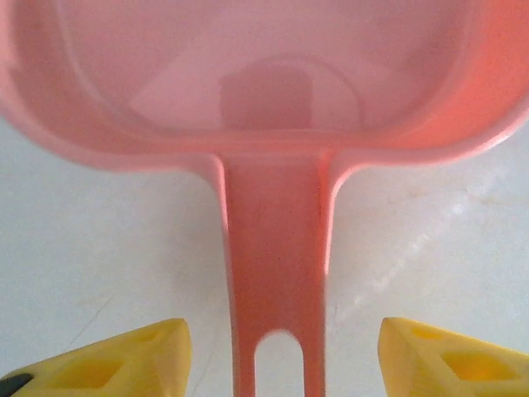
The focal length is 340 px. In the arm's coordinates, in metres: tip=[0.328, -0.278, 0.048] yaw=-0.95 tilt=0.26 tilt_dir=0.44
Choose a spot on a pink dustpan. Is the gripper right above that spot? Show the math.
Pink dustpan: at (267, 97)
Spot straight below the gripper: (284, 335)
Offset right in the picture ≈ -0.003 m
Offset up in the picture ≈ 0.065 m
Picture right, in the arm's axes = (cos(yaw), sin(yaw)) = (cos(-0.95), sin(-0.95)) = (0.582, -0.813)
Picture up, in the arm's axes = (-sin(yaw), cos(yaw)) = (0.813, 0.582)
Move = offset right × picture right + offset up × picture up = -0.003 × (0.582, -0.813) + 0.065 × (0.813, 0.582) = (0.051, 0.040) m
Target = tip + move = (0.328, -0.278) + (0.051, 0.040) = (0.379, -0.238) m
Distance to move = √(0.051² + 0.040²) = 0.065 m
Lined up (within 0.02 m)? 0.065 ≥ 0.02, so no
